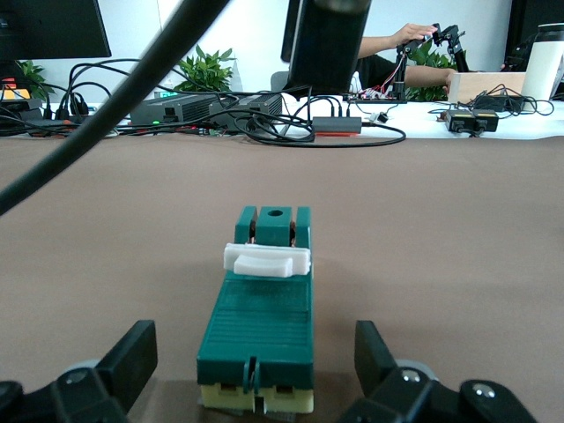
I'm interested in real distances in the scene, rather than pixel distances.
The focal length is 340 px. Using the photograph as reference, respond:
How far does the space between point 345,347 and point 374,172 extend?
11.67 inches

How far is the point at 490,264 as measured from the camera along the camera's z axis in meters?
0.230

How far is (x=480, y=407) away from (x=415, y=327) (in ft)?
0.289

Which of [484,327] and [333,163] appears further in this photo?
[333,163]

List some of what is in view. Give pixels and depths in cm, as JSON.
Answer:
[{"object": "white block", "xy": [266, 258], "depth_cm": 15.0}, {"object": "switch", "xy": [263, 307], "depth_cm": 14.8}]

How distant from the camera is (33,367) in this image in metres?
0.158

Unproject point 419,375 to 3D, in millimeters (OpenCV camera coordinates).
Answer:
(42, 50, 105)

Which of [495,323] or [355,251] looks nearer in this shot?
[495,323]

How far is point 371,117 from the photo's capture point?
0.813 metres

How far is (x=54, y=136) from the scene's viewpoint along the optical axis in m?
0.677

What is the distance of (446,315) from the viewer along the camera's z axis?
0.186 metres

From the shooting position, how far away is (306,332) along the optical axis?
135 mm

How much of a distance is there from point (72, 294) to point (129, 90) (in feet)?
0.574

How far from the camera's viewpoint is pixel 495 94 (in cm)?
97.0

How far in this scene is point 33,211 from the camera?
1.089ft

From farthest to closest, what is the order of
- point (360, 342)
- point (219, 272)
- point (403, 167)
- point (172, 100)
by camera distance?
point (172, 100) > point (403, 167) > point (219, 272) > point (360, 342)

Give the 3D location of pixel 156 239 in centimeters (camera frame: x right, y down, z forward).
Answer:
(-10.3, 1.9, 27.3)

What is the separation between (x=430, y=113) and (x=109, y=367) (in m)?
0.988
